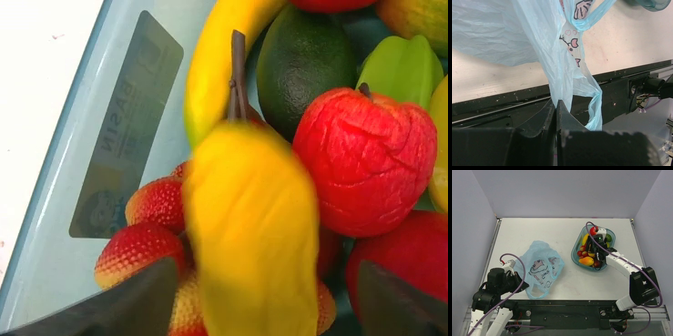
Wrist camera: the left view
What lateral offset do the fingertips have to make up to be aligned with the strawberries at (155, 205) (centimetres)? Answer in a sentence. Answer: To line the gripper up with the strawberries at (155, 205), it needs to move 5.4 cm to the left.
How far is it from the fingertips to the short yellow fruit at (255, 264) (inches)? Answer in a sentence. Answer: Measured from the fingertips, the short yellow fruit at (255, 264) is 0.3 in away.
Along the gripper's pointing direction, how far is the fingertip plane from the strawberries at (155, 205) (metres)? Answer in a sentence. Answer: The strawberries at (155, 205) lies ahead of the gripper tips, along the gripper axis, by 0.045 m.
